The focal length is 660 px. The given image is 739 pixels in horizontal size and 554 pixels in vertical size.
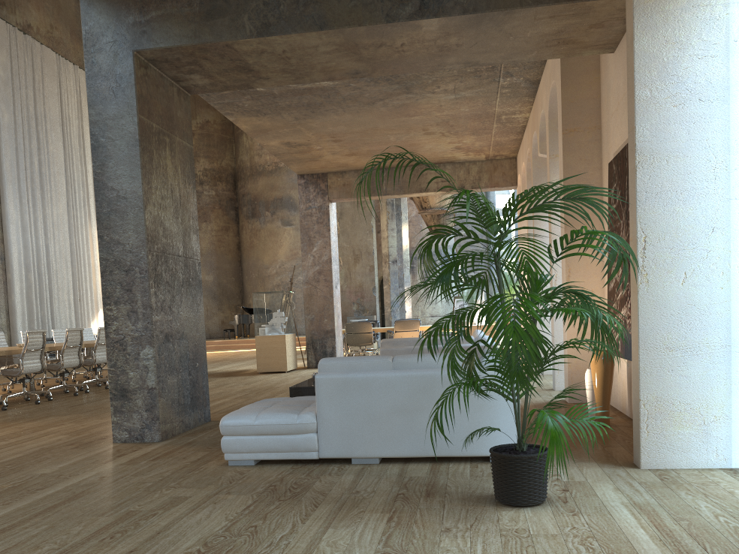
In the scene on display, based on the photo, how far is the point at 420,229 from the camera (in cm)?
2651

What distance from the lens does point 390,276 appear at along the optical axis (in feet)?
63.0

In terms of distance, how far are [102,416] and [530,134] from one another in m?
7.09

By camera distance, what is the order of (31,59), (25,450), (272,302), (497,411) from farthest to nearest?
1. (272,302)
2. (31,59)
3. (25,450)
4. (497,411)

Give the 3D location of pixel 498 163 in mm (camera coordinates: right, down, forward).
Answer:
(2440, -2128, 12880)

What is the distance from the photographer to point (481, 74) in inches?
330

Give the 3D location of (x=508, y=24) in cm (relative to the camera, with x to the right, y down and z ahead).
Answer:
(111, -199, 556)

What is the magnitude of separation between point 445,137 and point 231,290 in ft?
63.2

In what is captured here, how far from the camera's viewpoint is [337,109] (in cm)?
945

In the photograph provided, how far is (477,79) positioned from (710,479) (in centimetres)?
614

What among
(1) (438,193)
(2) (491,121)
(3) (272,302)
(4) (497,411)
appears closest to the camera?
(4) (497,411)

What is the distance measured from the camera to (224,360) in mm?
17352

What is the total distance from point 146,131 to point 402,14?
91.8 inches

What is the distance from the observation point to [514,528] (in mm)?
2877

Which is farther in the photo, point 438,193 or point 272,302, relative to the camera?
point 272,302

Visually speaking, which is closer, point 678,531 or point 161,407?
point 678,531

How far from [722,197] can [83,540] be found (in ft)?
12.8

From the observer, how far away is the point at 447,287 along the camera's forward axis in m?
3.33

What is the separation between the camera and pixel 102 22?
19.0ft

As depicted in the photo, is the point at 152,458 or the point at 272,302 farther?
the point at 272,302

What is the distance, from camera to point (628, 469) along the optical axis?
12.7 ft

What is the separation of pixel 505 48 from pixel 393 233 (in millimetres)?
13352

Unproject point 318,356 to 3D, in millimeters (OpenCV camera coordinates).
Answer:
(-1038, 1593, 13216)
